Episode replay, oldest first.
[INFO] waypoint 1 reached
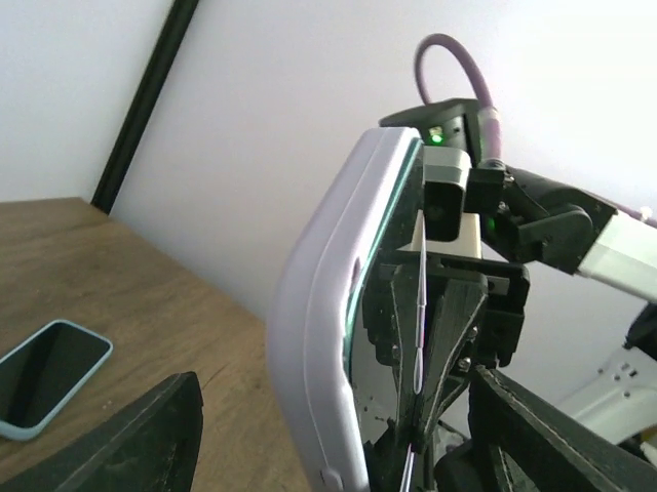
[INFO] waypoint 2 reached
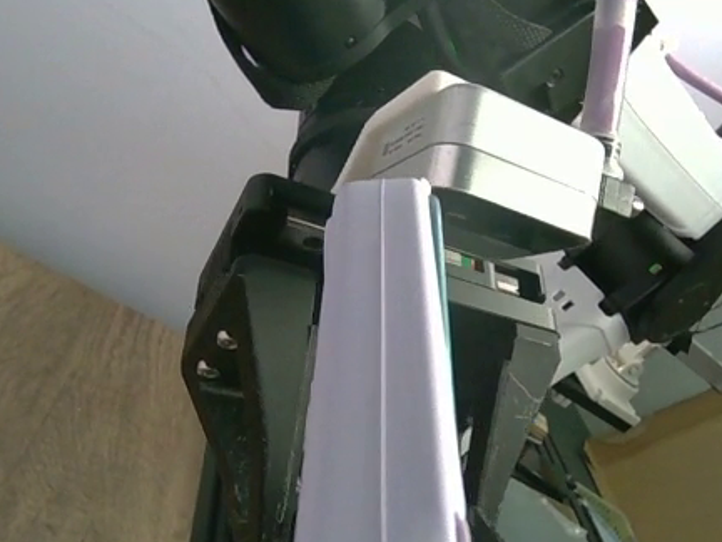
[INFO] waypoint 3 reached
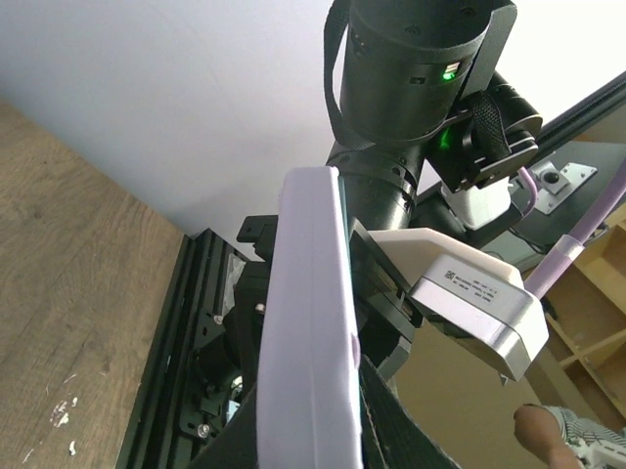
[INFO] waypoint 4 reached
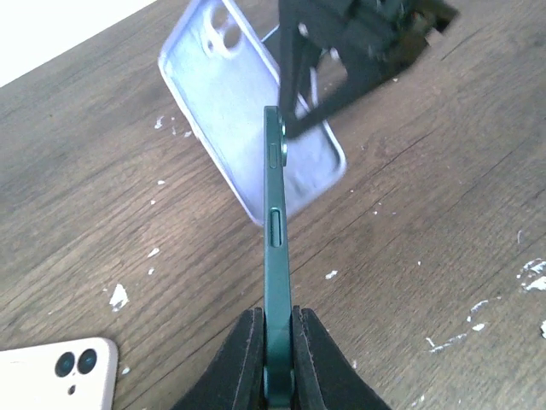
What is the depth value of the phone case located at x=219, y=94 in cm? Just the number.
22.3

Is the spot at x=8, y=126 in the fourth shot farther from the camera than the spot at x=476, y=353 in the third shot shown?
yes

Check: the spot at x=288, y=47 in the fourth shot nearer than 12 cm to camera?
no

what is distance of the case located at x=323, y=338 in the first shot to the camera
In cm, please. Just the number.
5.7

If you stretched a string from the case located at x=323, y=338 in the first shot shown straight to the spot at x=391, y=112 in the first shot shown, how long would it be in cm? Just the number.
68.9

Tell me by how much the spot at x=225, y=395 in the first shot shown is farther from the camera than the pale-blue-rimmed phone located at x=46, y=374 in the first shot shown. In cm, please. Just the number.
12.6

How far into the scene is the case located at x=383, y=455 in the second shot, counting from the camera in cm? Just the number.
7.2

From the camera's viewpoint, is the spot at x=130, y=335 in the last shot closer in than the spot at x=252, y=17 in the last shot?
yes

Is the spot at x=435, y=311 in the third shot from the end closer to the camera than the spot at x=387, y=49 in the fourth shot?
yes

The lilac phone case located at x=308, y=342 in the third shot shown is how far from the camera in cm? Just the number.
6.7

